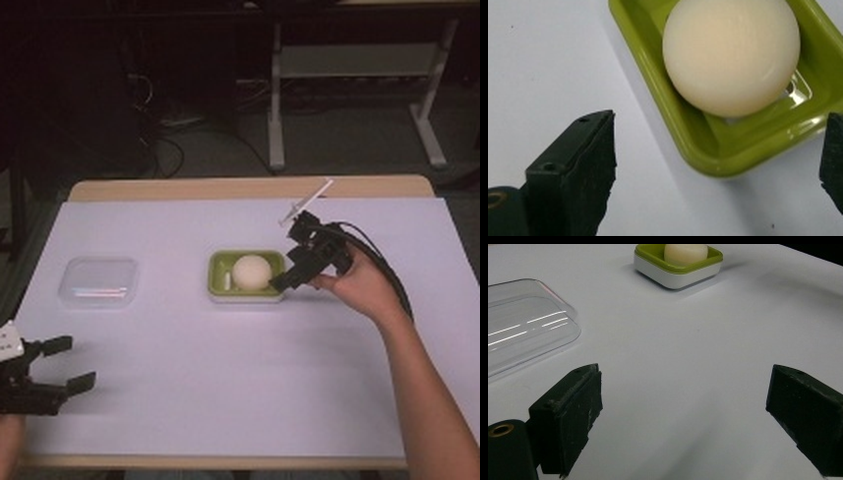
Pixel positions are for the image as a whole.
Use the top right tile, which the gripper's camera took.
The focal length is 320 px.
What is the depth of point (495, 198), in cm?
6.3
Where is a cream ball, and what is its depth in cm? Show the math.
Position in the image: (731, 45)
Opposite edges: (663, 48), (799, 48)
Span in the image = 799 - 663 = 136 px
Physical span ≈ 6.5 cm
Depth = focal length · physical span / span in the image = 320 · 6.5 / 136 = 15.3 cm
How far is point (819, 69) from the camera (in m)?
0.164
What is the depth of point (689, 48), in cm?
15.0
